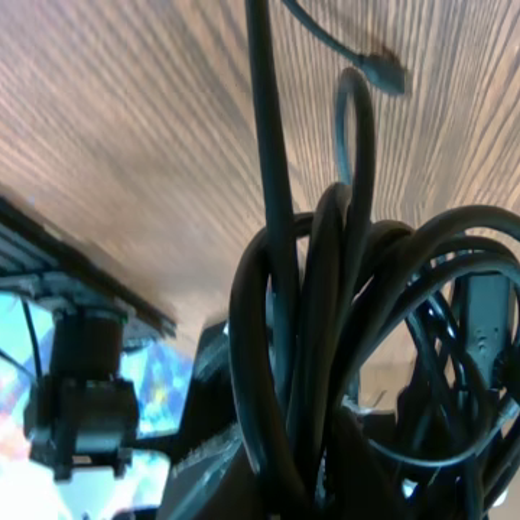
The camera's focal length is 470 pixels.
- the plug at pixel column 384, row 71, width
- 2.2 cm
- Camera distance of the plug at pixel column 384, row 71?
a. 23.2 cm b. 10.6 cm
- a
